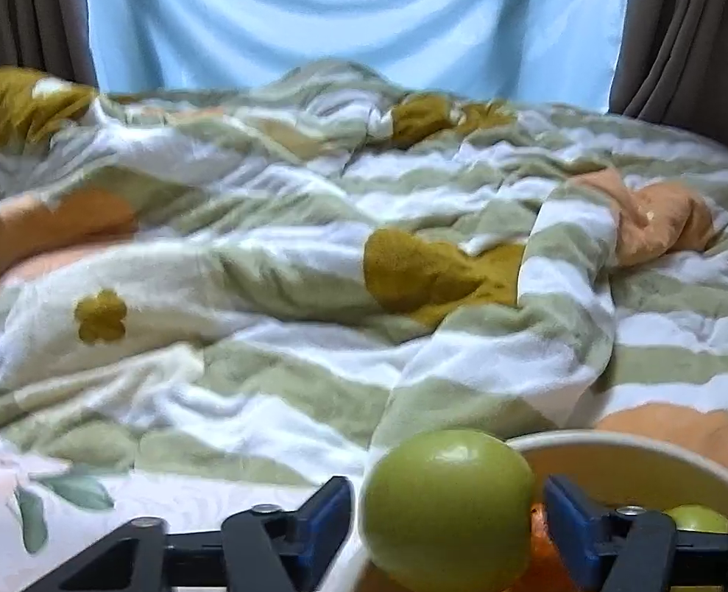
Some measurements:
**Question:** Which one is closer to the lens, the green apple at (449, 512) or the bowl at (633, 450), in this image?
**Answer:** The green apple

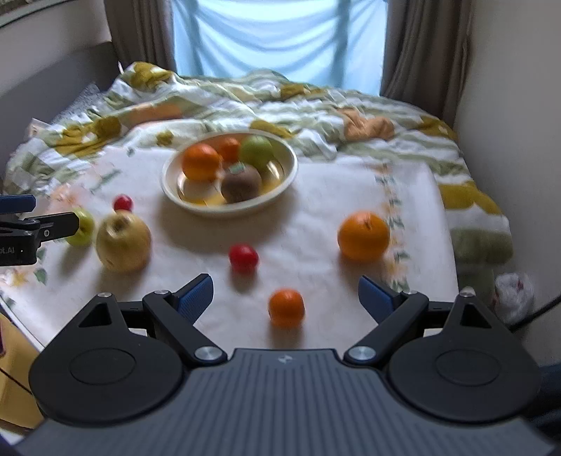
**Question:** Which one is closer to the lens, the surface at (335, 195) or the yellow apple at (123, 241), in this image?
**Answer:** The yellow apple at (123, 241)

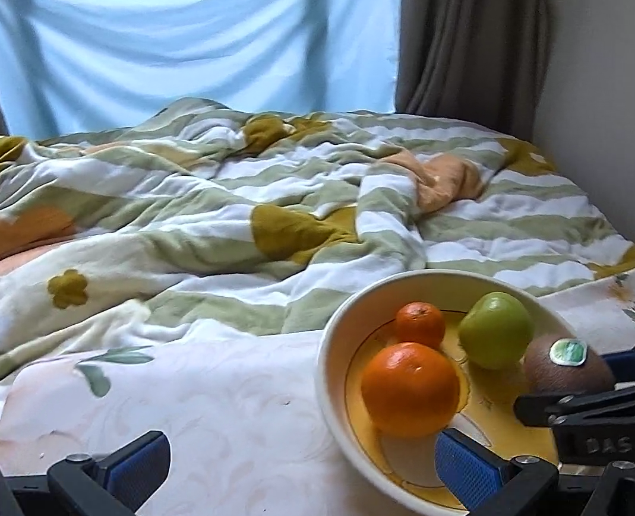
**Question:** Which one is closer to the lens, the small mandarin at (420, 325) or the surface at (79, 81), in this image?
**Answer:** The small mandarin at (420, 325)

